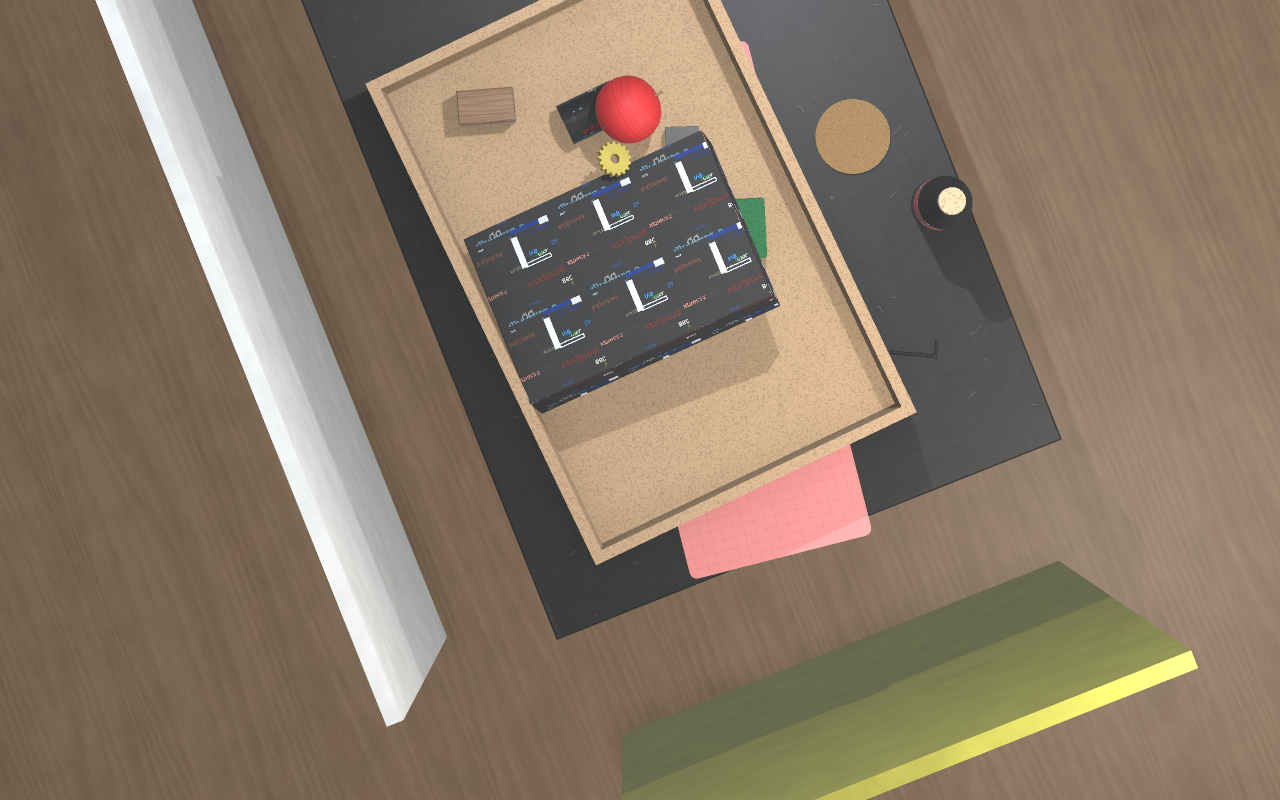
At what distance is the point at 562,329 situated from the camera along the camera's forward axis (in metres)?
4.592

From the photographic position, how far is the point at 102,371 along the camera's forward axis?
562.8 cm

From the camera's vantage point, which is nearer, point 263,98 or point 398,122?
point 398,122

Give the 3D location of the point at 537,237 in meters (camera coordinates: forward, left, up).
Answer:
(4.620, 0.116, 0.184)

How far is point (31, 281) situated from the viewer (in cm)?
562.4

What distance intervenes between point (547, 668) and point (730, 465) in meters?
1.010

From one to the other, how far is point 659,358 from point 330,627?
1.180 m

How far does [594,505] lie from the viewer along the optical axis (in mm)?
4706

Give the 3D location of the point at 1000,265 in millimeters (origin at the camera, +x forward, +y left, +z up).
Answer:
(5624, -498, 186)

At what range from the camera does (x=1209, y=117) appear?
18.433 feet

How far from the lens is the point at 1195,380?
5629 millimetres

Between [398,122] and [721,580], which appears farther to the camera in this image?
[721,580]

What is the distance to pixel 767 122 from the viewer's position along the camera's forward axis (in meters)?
4.575

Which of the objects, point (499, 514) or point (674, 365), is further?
point (499, 514)

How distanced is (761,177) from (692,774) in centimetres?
74.1

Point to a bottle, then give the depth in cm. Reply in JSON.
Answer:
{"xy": [941, 203], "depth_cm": 446.7}

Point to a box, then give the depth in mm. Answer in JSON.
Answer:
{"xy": [621, 272], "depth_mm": 4590}

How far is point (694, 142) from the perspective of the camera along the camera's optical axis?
4602mm

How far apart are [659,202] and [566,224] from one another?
0.360ft
